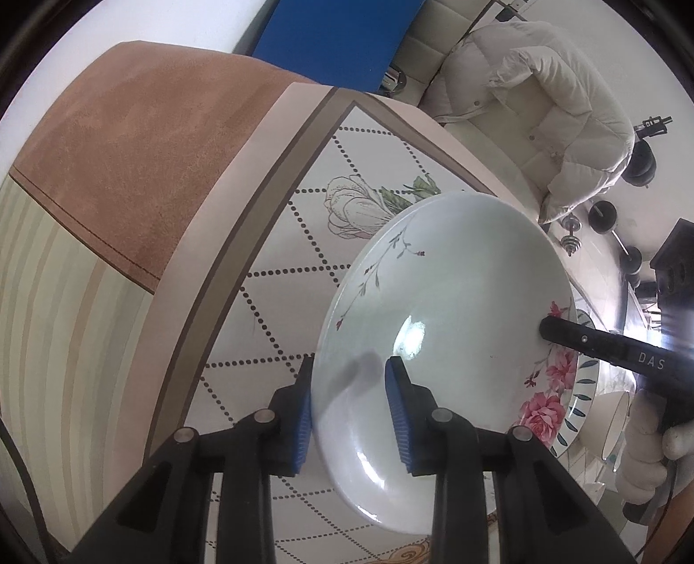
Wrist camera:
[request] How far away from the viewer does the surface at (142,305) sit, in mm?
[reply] Somewhere near 147 mm.
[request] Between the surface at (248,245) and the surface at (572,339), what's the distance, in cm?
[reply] approx 22.9 cm
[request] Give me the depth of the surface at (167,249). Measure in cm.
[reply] Depth: 15.5 cm.
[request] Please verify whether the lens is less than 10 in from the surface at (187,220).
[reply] yes
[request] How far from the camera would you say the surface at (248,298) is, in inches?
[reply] 6.6 in.
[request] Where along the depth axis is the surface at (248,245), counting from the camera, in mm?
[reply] That's 170 mm.
